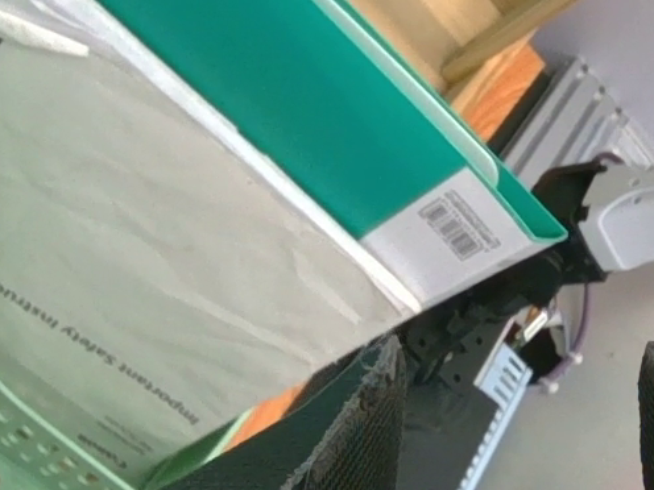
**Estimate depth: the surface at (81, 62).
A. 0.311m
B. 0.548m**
A

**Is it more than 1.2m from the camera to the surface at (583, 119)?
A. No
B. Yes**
A

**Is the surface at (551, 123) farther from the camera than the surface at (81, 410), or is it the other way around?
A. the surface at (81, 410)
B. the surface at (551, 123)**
B

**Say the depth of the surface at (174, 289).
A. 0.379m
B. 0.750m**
A

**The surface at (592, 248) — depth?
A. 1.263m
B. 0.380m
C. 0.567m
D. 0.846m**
C

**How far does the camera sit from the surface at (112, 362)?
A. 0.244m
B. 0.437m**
B

